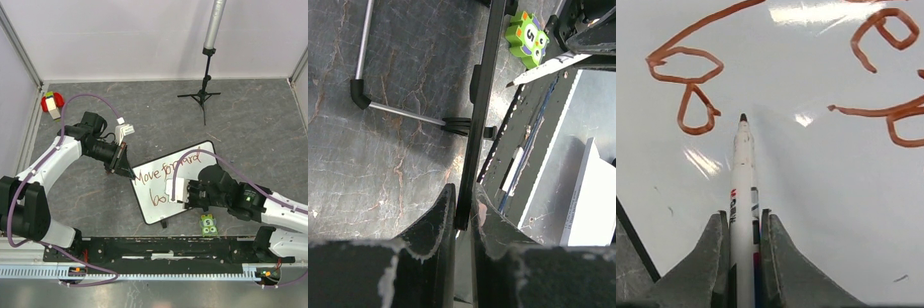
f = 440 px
(1) is the white marker near 743,173 further away than 27 cm from cam
Answer yes or no.
Solution: no
(2) I want to know how far the whiteboard near 812,203 is from the camera.
Solution: Roughly 20.3 cm from the viewpoint.
(3) Who's closer to the camera, point 823,287 or point 912,293?
Solution: Point 823,287, it seems.
(4) Work out whether point 699,19 or point 741,220 is the more distant one.
Solution: Point 699,19, it's more distant.
